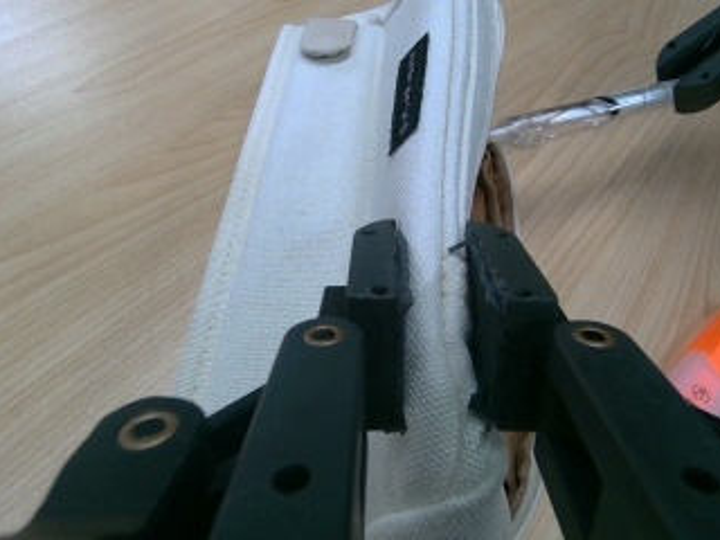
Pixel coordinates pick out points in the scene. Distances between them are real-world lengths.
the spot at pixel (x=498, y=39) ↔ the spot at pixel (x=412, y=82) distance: 0.037 m
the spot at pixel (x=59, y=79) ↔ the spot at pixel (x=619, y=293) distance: 0.276 m
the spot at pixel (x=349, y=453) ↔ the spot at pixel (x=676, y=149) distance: 0.292 m
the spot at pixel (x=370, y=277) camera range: 0.091 m
